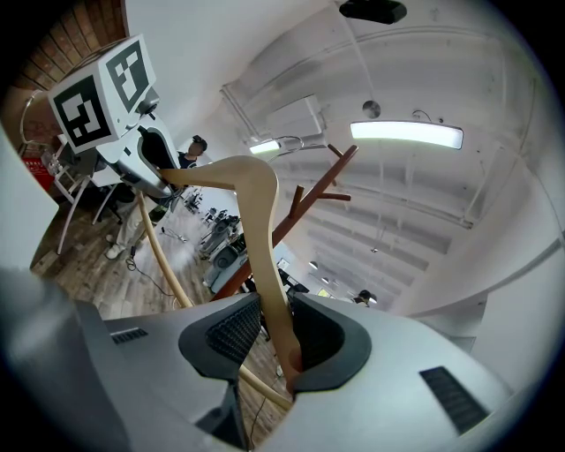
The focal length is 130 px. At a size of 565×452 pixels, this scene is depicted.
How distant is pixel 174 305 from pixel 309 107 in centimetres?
277.1

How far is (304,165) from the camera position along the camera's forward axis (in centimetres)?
314.8

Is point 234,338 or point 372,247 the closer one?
point 234,338

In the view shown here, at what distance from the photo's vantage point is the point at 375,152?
173.4 centimetres

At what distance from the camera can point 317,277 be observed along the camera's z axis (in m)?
4.849

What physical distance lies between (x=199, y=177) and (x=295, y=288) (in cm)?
280.1

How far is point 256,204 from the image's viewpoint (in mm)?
113

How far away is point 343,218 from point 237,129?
4.009 meters

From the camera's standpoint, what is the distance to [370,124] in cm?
104.9

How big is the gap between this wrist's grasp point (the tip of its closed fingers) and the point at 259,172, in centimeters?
10.5

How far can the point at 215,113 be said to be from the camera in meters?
2.713

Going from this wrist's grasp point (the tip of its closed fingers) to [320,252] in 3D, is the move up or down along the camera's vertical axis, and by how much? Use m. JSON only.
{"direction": "down", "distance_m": 0.997}

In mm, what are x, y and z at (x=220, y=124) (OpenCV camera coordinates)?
(-1677, -2777, 2934)

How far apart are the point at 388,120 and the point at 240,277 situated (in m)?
1.736

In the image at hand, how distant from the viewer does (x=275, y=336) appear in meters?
0.090

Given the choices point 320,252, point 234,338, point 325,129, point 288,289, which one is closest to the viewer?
point 234,338

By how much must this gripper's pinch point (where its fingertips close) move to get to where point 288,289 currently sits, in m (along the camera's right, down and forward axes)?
(0.142, 1.268, 2.509)

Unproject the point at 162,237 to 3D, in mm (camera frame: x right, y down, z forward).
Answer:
(-2318, 240, 2092)

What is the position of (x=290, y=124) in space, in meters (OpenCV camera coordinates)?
(0.129, -1.436, 1.615)

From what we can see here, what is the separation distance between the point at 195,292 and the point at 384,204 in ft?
12.910

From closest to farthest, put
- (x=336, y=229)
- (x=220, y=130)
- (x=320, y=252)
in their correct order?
(x=220, y=130) < (x=336, y=229) < (x=320, y=252)

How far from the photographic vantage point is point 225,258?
177.5 cm

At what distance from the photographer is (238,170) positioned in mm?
122

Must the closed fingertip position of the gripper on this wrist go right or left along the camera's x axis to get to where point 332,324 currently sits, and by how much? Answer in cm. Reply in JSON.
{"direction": "right", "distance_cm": 3.4}

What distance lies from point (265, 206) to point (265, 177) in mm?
28

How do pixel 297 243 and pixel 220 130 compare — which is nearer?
pixel 220 130

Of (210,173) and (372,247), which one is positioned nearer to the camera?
(210,173)
